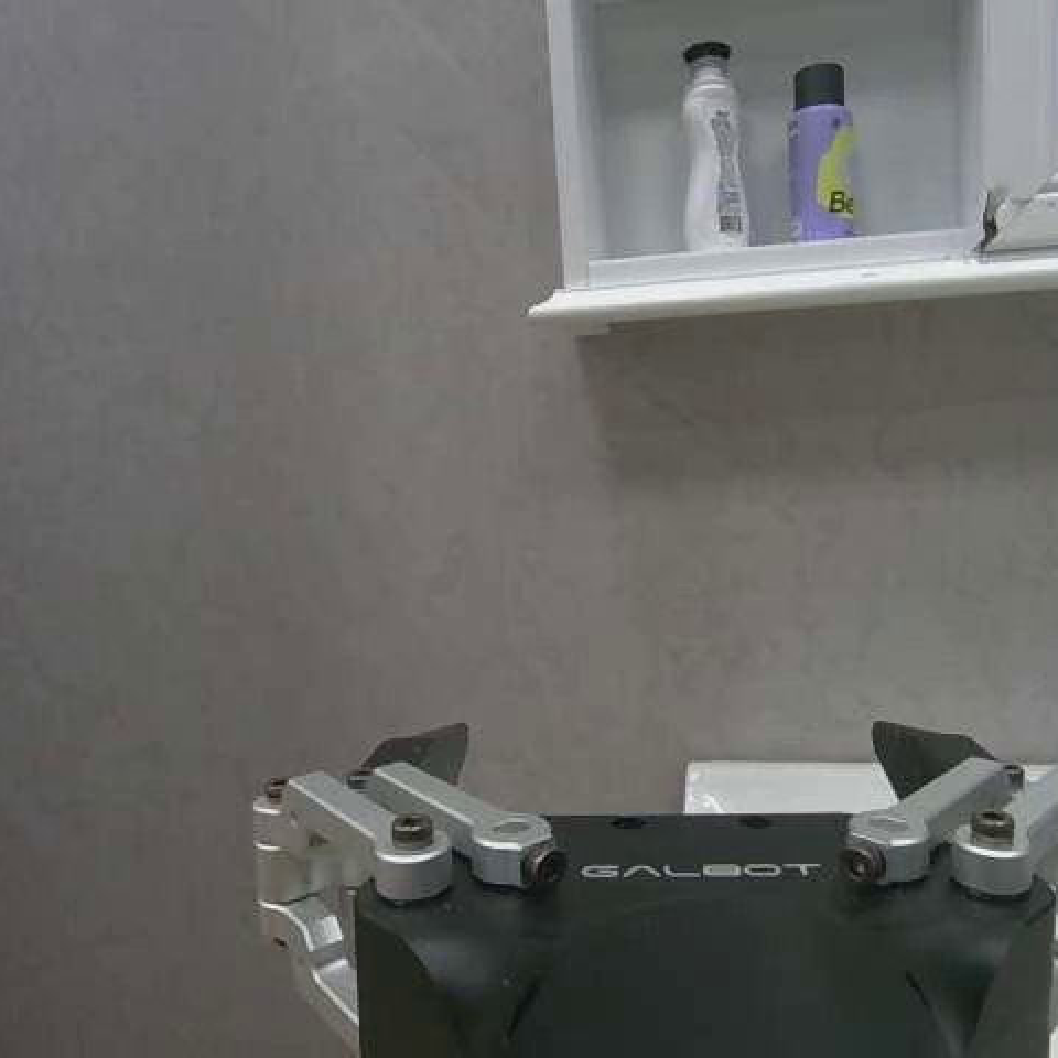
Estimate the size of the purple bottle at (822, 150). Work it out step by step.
True size: about 11.8 cm
Edges: (822, 65), (822, 239)
Size in pixels = 239 - 65 = 174 px
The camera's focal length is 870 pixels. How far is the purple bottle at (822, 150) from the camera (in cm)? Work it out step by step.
Depth = focal length * true size / size in pixels = 870 * 11.8 / 174 = 59.0 cm
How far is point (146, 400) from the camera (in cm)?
78.3
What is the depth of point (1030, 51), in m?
0.511
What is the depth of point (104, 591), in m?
0.826
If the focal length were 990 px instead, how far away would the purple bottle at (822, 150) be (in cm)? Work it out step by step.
Depth = focal length * true size / size in pixels = 990 * 11.8 / 174 = 67.1 cm
